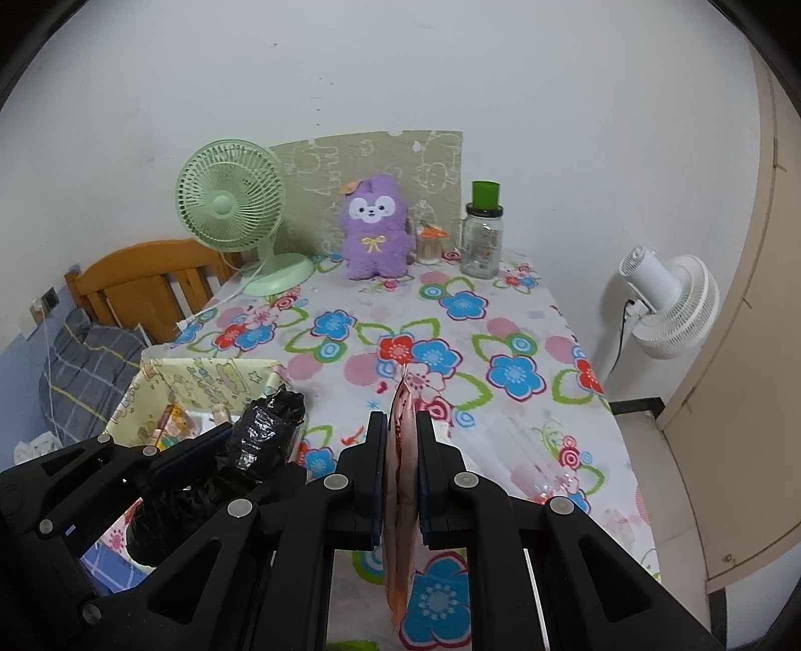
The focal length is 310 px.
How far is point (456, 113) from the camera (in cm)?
50.2
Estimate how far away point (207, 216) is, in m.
0.43
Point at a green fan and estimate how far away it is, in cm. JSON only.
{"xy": [229, 191], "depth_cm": 41.0}
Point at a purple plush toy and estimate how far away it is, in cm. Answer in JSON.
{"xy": [376, 245], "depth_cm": 56.9}
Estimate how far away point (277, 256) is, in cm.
69.0
